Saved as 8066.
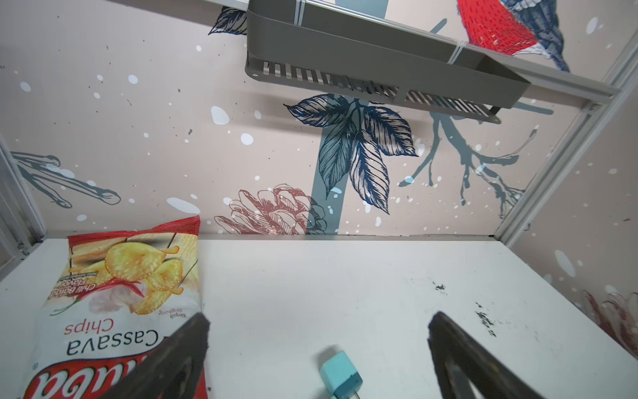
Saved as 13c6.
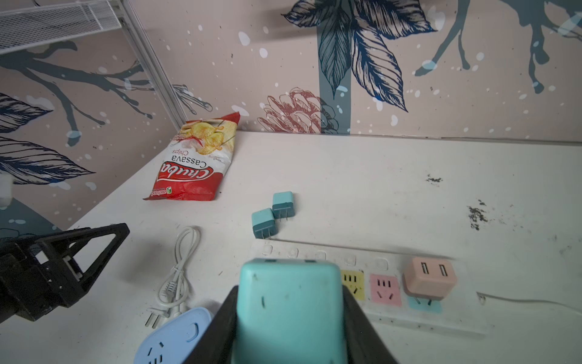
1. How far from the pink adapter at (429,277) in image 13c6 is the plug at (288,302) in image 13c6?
21.4 cm or so.
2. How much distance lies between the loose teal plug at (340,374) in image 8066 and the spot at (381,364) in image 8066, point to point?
It's about 8.4 cm.
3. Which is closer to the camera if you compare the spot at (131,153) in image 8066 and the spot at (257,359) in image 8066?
That's the spot at (257,359) in image 8066.
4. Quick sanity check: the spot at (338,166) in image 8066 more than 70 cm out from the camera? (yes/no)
No
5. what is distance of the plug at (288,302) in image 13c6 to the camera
Roughly 7.4 cm from the viewpoint.
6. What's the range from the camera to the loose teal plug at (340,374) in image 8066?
It's about 30.0 cm away.
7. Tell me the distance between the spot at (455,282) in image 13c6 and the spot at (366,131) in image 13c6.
Estimated: 44.6 cm.
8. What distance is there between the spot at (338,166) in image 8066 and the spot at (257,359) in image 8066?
It comes to 37.1 cm.
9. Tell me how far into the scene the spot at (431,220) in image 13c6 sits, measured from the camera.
About 34.8 cm from the camera.
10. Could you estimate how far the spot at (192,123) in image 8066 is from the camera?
It's 41.5 cm away.
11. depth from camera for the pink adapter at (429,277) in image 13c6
It's roughly 21.7 cm from the lens.
